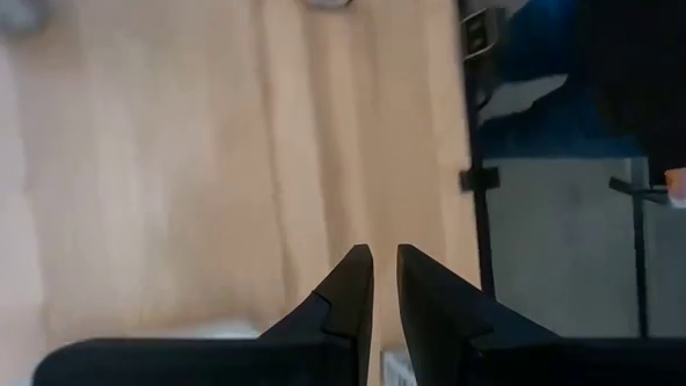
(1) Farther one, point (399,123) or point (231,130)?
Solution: Point (399,123) is more distant.
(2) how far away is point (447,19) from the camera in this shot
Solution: Estimated at 428 mm.
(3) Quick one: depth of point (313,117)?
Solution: About 368 mm.
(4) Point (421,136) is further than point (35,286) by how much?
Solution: Something like 128 mm.
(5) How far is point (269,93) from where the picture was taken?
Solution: Maybe 353 mm.
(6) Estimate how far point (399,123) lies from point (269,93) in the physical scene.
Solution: ~139 mm
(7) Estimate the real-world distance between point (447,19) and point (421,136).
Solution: It's about 140 mm.
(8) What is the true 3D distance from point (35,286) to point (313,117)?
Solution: I get 266 mm.
